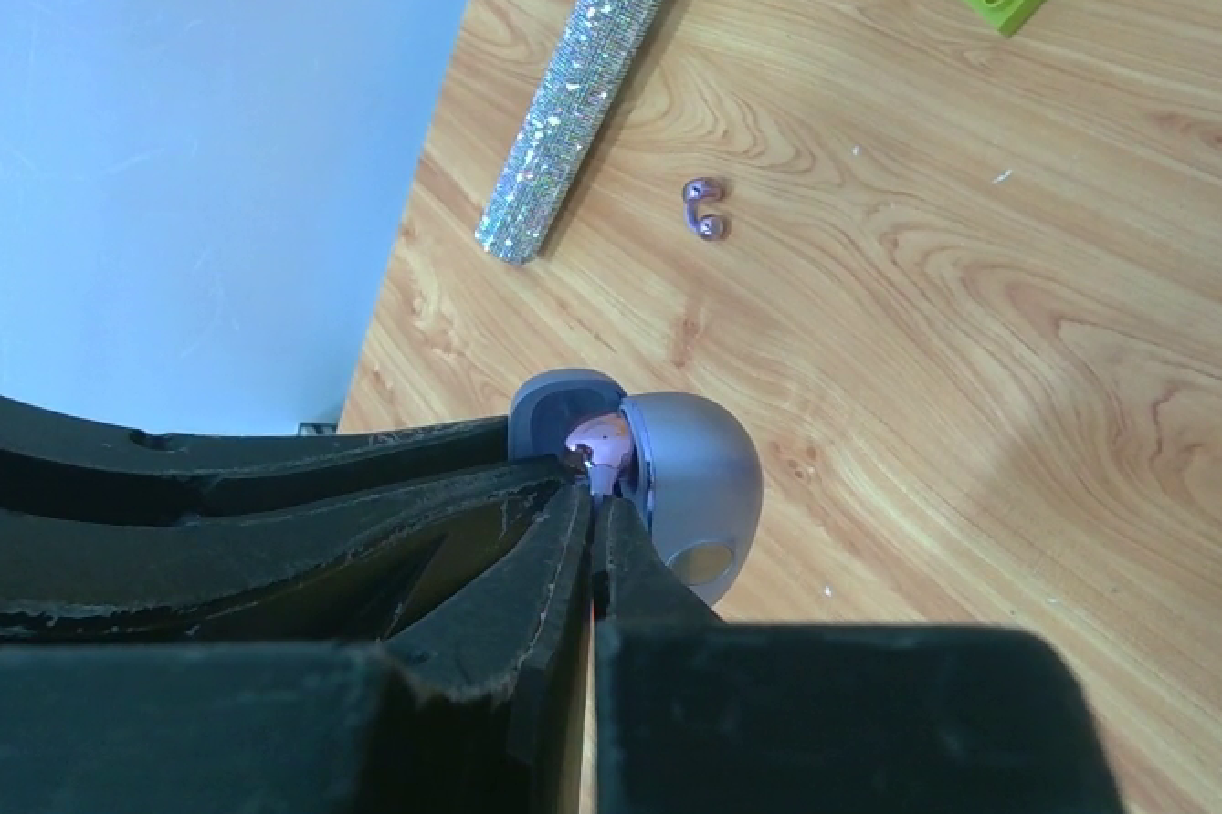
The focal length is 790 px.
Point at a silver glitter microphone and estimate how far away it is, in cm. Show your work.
Position in the image: (541, 188)
Endpoints: (535, 97), (599, 127)
Span in the image = √((599 − 535)² + (127 − 97)²) = 71 px
Actual span ≈ 3.8 cm
Distance from the camera = focal length × actual span / span in the image = 790 × 3.8 / 71 = 42.3 cm
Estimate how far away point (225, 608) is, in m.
0.112
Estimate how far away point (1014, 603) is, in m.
0.274
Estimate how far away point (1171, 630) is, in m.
0.239
